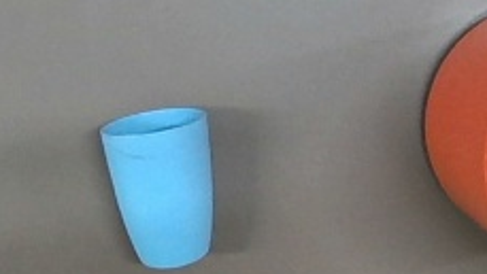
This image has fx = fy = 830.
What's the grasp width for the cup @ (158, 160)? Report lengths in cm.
7.1
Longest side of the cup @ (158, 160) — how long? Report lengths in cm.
12.0
